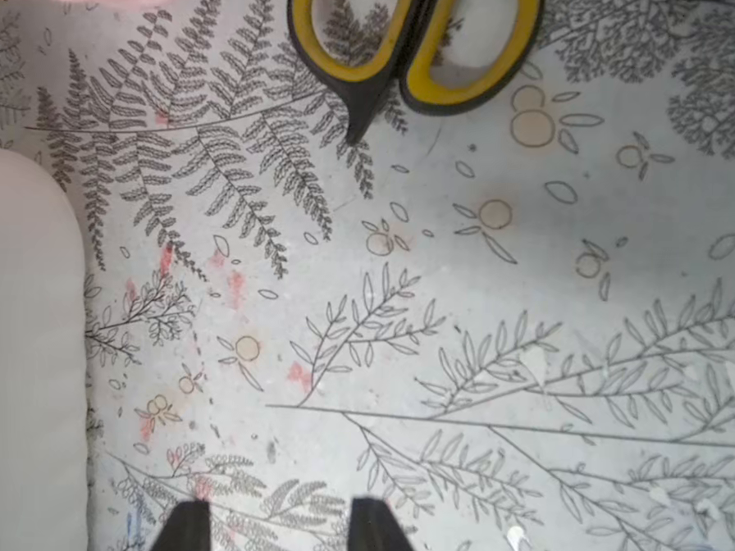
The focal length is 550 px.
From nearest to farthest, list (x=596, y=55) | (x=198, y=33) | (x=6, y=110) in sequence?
(x=596, y=55)
(x=198, y=33)
(x=6, y=110)

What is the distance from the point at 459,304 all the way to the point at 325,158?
0.06 metres

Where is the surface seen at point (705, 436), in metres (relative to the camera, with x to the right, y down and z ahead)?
(0.084, 0.037, 0.161)

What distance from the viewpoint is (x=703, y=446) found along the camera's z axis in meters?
0.16

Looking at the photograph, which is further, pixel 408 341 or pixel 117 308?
pixel 117 308

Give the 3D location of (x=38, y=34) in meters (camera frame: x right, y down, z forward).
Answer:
(-0.128, -0.088, 0.189)

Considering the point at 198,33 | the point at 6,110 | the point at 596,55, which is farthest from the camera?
the point at 6,110

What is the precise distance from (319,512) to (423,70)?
5.22 inches

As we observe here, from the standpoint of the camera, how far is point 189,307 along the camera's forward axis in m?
0.19

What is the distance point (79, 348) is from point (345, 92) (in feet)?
0.41

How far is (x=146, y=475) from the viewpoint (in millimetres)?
200

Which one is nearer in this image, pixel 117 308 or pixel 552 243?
pixel 552 243

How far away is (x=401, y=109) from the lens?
0.17 m

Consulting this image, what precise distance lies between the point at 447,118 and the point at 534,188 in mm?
30

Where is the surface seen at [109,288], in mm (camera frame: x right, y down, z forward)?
(-97, 4, 195)

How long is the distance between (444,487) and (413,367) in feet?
0.11

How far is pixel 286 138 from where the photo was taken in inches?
6.86

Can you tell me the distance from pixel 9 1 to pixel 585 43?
0.680 ft

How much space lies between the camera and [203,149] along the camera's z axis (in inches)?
7.10

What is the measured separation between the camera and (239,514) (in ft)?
0.63

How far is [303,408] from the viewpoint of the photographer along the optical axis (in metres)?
0.18

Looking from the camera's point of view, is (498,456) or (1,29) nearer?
(498,456)

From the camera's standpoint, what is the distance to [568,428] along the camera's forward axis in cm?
16.7
